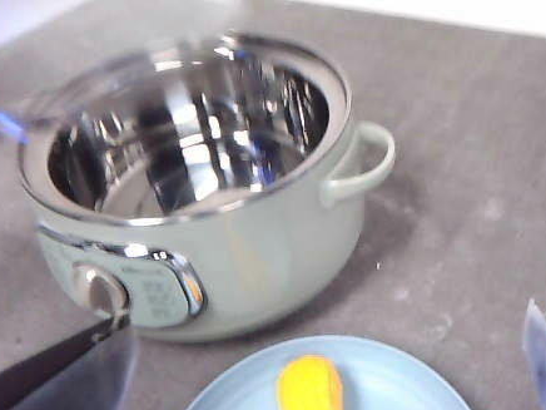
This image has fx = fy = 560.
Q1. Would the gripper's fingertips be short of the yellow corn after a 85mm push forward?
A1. Yep.

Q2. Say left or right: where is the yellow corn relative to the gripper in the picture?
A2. left

